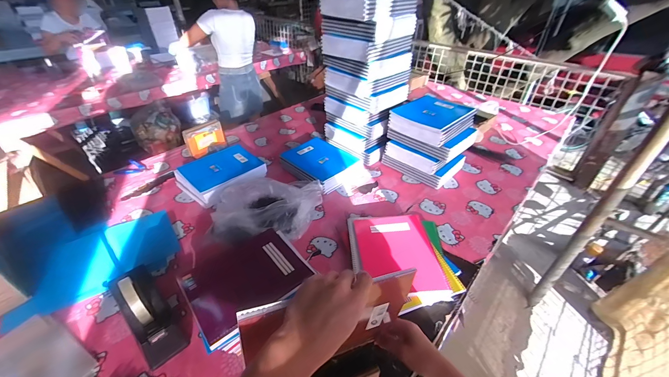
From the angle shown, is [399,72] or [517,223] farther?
[517,223]

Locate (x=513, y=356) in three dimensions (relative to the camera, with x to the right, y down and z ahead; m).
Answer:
(0.960, 0.900, 1.535)

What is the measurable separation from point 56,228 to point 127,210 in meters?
0.187

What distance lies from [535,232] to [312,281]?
8.185 feet

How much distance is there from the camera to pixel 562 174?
2.004 meters

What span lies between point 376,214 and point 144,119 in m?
2.077

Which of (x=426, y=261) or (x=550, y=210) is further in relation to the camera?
(x=550, y=210)

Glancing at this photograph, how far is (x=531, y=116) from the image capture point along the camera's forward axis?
174.4cm

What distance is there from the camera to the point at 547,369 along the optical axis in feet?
4.963

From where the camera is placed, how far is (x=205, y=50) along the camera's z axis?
2222 mm

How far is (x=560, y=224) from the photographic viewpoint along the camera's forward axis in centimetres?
213.4

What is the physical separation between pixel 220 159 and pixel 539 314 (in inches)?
79.07

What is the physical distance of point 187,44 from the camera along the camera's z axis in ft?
6.936

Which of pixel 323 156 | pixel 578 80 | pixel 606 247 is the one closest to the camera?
pixel 323 156

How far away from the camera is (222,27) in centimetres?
201.4

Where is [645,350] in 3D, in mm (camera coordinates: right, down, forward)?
(1306, 679, 1202)

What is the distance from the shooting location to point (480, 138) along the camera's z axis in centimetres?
138.3

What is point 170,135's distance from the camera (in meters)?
2.241

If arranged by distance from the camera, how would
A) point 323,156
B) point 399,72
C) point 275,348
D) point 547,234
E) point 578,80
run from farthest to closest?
point 547,234 → point 578,80 → point 323,156 → point 399,72 → point 275,348

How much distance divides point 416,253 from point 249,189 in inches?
23.15

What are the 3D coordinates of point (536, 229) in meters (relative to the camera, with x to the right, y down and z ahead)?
(1.575, 0.319, 2.232)

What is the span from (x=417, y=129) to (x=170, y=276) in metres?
0.877

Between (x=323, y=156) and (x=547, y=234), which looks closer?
(x=323, y=156)
